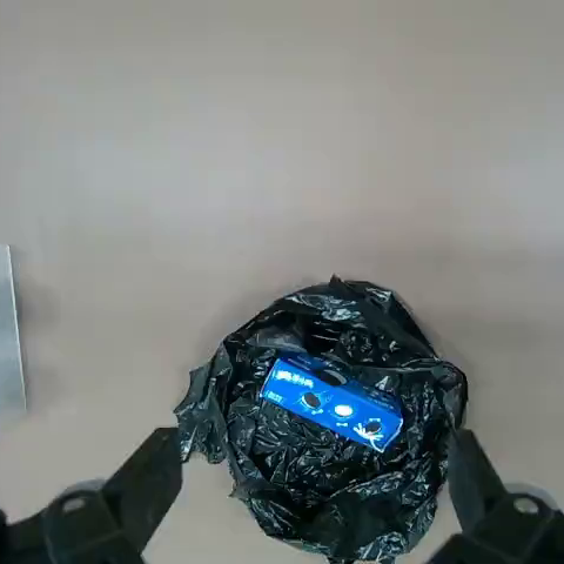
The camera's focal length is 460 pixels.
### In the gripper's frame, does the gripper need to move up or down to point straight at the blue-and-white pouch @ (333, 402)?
Down

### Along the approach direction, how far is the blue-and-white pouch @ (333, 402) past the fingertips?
Roughly 0.392 m

